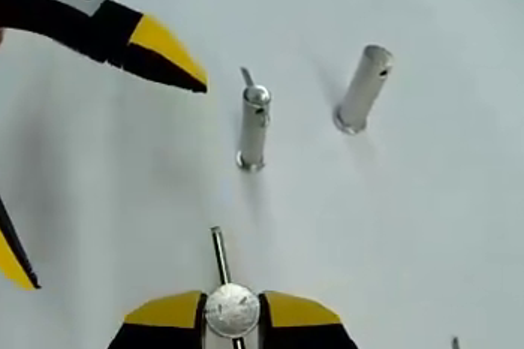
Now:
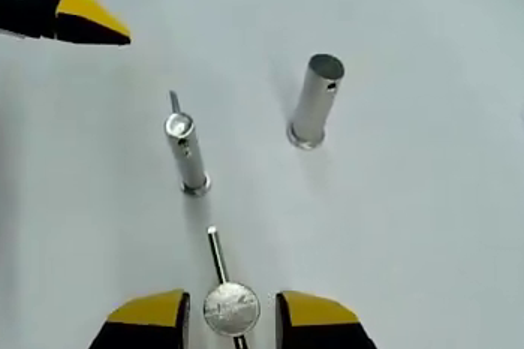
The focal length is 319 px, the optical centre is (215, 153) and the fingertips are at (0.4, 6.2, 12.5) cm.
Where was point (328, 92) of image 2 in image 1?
[379, 79]
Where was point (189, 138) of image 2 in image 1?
[265, 108]
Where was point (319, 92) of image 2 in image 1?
[371, 78]
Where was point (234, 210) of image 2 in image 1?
[288, 188]
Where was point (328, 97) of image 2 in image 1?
[378, 85]
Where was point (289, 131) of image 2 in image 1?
[335, 116]
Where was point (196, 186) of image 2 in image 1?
[253, 161]
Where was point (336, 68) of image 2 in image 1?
[385, 58]
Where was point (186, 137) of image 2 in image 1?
[263, 107]
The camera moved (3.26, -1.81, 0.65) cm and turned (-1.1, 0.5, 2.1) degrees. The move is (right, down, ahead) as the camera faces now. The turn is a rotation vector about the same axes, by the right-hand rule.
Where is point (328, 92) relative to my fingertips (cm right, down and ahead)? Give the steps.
In image 1: (379, 79)
Lens distortion: too large to triangulate
Estimated depth ~ 15.8 cm
Right of the camera ~ 5.9 cm
Down from the camera ~ -3.2 cm
Offset = (right, down, depth) - fingertips = (5.9, -3.2, 15.8) - (0.4, 6.2, 12.5) = (5.5, -9.4, 3.3) cm
Would closing now pinch that exact spot? no
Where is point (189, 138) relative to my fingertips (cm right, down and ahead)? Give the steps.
In image 1: (265, 108)
Lens distortion: small
Corrected for the turn = (265, 108) rotated by (1.1, -0.5, -2.1) degrees = (260, 100)
Parallax in x = 260 - 189 = 71 px
Pixels from centre = 260 - 215 = 45 px
Depth = (focal length * move right - pixels from centre * move ahead) / parallax = (319 * 3.26 - 45 * 0.65) / 71 = (1039.94 - 29.25) / 71 = 1010.69 / 71 = 14.2 cm
Right of the camera = (x - centre x) * depth / focal length = (189 - 215) * 14.2 / 319 = -1.2 cm
Down from the camera = (y - centre y) * depth / focal length = (138 - 153) * 14.2 / 319 = -0.7 cm
Offset = (right, down, depth) - fingertips = (-1.2, -0.7, 14.2) - (0.4, 6.2, 12.5) = (-1.6, -6.9, 1.7) cm
Would closing now pinch that exact spot? no
